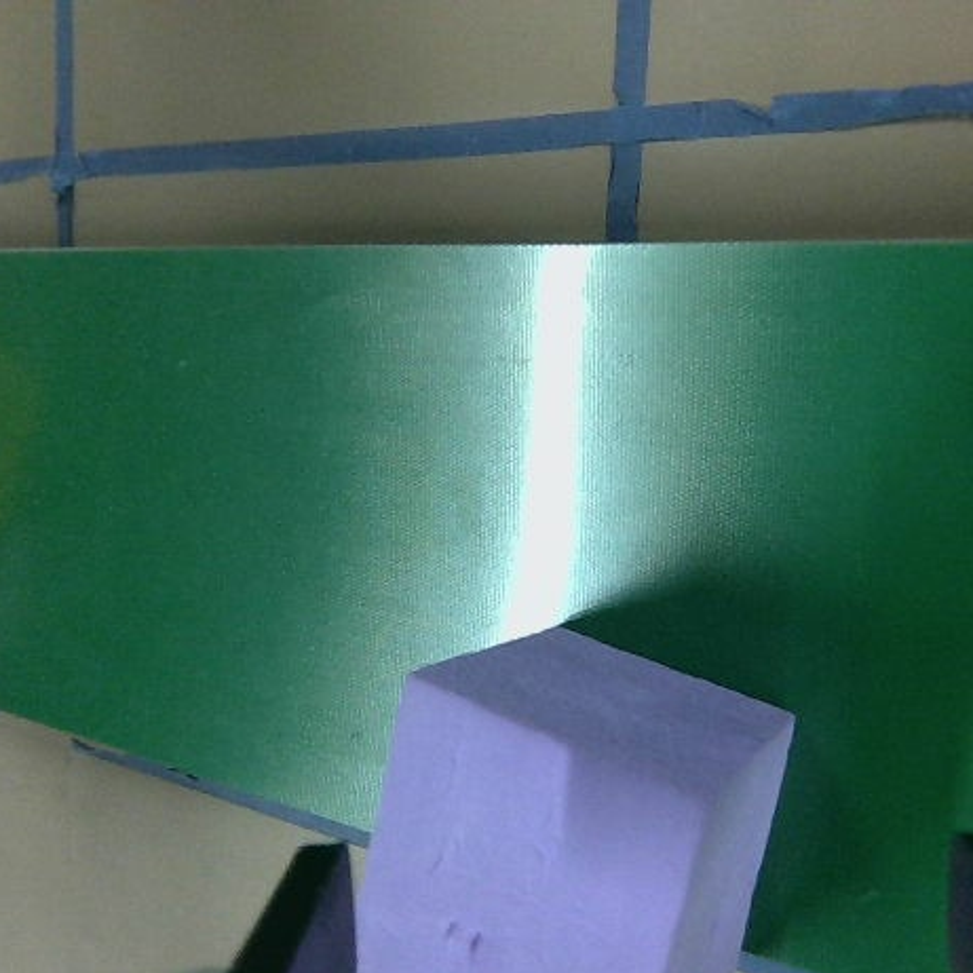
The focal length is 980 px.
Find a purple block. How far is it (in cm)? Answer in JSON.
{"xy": [570, 834], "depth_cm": 15.6}
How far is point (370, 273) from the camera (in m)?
0.236
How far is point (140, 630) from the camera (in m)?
0.288
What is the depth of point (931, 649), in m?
0.186
